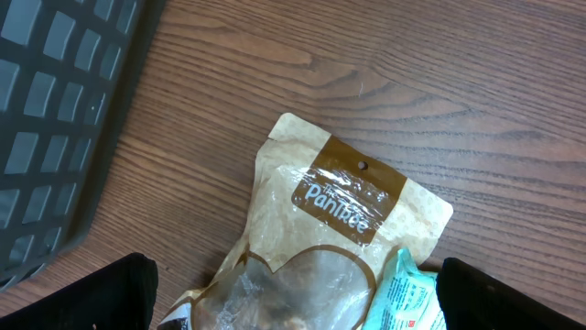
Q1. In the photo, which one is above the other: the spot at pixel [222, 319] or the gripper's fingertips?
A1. the gripper's fingertips

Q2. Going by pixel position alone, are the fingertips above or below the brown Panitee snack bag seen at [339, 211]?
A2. below

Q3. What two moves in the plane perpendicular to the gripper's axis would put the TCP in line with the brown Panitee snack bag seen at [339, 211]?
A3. 35 millimeters to the right, 57 millimeters down

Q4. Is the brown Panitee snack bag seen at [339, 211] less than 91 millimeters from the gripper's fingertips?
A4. nope

